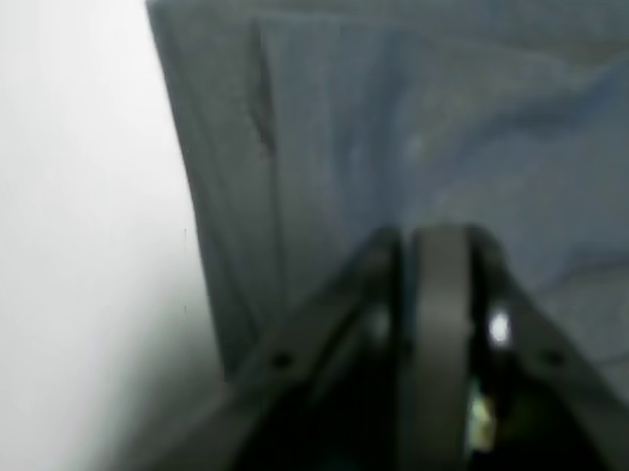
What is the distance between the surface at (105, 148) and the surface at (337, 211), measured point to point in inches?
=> 2.0 in
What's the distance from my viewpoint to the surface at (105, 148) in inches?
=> 5.8 in
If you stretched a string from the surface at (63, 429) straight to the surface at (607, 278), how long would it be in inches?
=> 5.4 in
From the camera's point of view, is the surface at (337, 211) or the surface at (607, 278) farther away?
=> the surface at (607, 278)
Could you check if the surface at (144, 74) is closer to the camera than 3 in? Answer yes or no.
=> no
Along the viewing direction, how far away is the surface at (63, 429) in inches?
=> 6.0 in
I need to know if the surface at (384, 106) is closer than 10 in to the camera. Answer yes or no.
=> yes
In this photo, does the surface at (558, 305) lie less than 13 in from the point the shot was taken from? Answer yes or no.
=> yes
